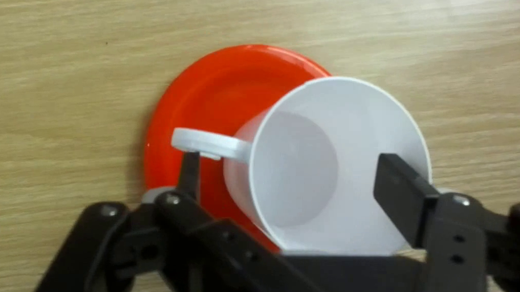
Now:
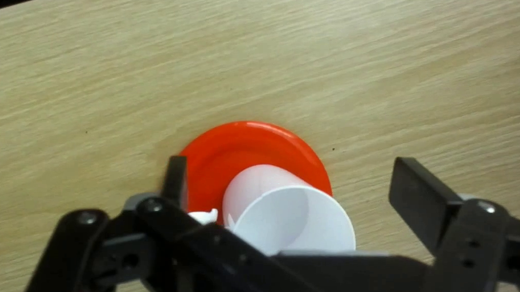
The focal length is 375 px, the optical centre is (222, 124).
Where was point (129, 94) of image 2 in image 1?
[168, 8]
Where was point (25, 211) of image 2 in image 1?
[3, 129]
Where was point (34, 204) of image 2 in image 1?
[17, 121]
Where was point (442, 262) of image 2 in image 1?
on the gripper
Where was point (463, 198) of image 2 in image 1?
on the gripper
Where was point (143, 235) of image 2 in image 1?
on the gripper
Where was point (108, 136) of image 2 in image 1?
[132, 53]
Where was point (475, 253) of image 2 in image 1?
on the gripper
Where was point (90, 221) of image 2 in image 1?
on the gripper
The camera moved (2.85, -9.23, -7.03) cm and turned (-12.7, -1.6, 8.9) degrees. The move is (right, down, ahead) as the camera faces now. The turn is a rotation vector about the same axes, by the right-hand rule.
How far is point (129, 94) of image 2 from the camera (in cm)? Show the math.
Match in image 1: (168, 8)
Lens distortion: small
Corrected for the turn = (168, 8) rotated by (12.7, 1.6, -8.9) degrees = (148, -80)
Shift in y = -80 − 94 = -174 px
Pixels from centre = -80 − 124 = -204 px
Depth = (focal length × move down − pixels from centre × move ahead) / shift = (375 × (-9.23) − (-204) × (-7.03)) / (-174) = (-3461.25 − 1434.12) / (-174) = -4895.37 / (-174) = 28.1 cm
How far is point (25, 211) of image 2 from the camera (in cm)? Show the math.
Match in image 1: (3, 129)
Lens distortion: small
Corrected for the turn = (3, 129) rotated by (12.7, 1.6, -8.9) degrees = (11, 79)
Shift in y = 79 − 211 = -132 px
Pixels from centre = 79 − 124 = -45 px
Depth = (focal length × move down − pixels from centre × move ahead) / shift = (375 × (-9.23) − (-45) × (-7.03)) / (-132) = (-3461.25 − 316.35) / (-132) = -3777.6 / (-132) = 28.6 cm
